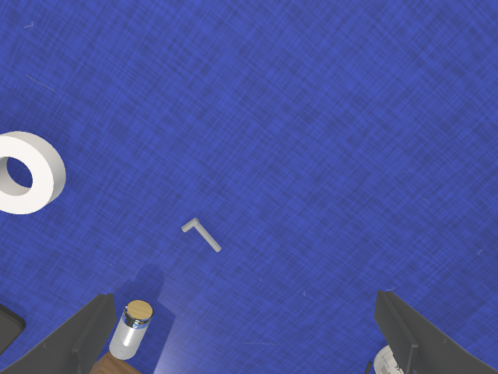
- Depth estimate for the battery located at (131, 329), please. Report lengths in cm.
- 30.0 cm
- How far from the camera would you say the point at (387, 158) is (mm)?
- 277 mm
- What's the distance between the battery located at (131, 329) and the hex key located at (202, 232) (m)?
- 0.110 m
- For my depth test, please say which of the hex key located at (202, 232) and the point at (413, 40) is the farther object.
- the hex key located at (202, 232)
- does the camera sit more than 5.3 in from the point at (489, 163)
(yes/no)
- yes
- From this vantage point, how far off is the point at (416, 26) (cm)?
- 24.4 cm
